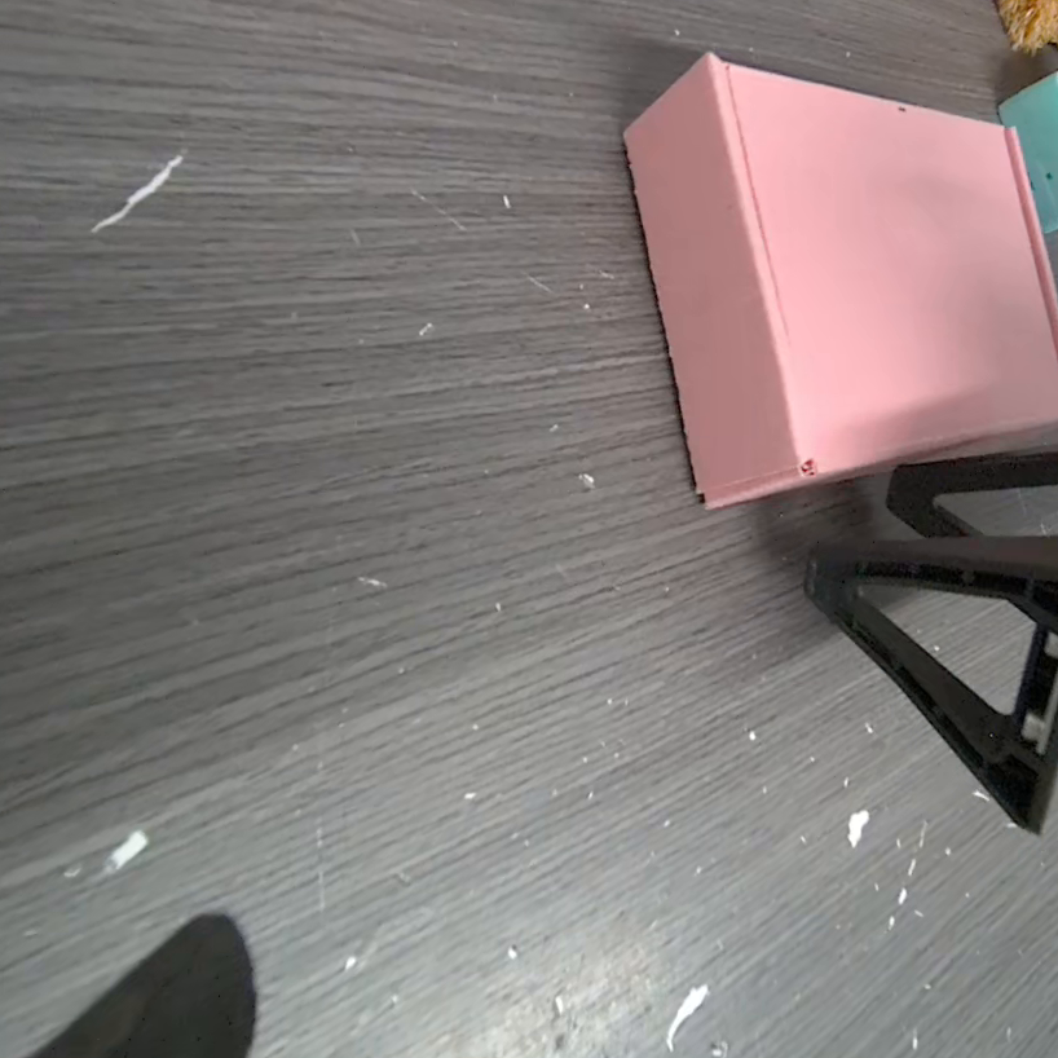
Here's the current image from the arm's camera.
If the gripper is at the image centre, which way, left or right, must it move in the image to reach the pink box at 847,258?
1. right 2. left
1
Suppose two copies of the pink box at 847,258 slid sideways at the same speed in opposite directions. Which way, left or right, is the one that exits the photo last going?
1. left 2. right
1
